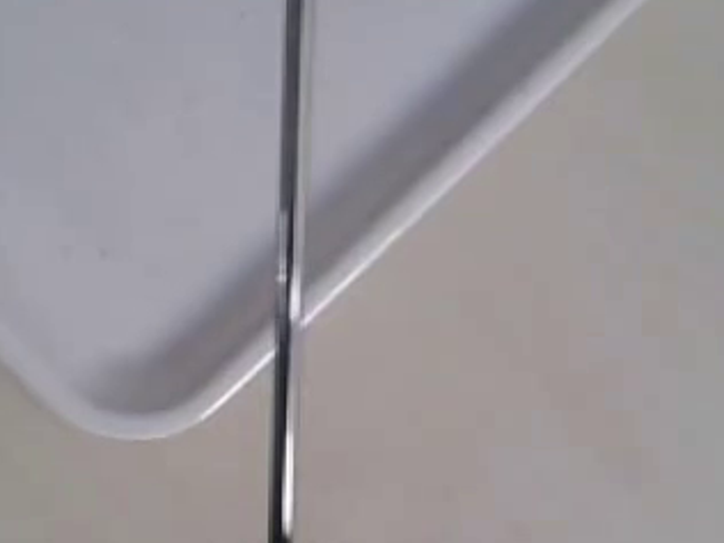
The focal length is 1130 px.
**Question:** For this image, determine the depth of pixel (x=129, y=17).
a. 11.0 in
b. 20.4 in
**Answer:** a

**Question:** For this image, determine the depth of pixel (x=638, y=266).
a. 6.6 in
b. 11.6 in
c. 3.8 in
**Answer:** b

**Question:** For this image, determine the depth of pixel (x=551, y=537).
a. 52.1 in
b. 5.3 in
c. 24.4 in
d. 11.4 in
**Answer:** d

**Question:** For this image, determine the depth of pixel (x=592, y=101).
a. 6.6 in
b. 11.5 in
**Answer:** b

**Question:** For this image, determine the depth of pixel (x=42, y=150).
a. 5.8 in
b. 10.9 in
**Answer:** b

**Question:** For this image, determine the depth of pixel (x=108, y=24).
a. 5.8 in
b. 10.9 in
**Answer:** b

